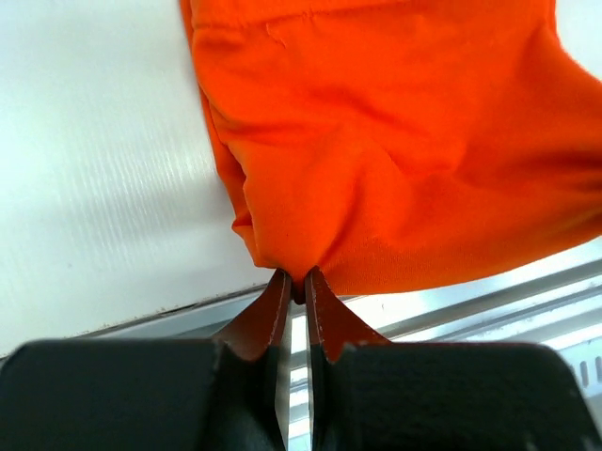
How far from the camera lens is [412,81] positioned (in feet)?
0.628

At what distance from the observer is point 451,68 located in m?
0.197

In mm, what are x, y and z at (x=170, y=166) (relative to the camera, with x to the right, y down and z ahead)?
(-67, -38, 193)

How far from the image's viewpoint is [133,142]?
18.9 cm

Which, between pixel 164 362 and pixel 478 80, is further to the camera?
pixel 478 80

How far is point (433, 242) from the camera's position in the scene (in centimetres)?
17.4

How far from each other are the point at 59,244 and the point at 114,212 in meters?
0.032

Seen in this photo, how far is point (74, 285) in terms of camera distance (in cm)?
19.4

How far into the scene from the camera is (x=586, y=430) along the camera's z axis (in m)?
0.029

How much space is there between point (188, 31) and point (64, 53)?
0.062 m

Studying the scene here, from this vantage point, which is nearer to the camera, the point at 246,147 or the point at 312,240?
the point at 312,240

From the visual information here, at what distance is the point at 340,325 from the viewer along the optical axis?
0.086m

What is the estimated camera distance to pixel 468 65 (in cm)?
19.8

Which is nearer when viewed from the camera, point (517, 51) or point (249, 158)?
point (249, 158)

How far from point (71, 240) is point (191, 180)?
6.9cm

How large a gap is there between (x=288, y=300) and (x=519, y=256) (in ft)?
0.453

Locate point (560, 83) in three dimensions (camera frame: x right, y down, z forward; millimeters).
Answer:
(136, -82, 189)
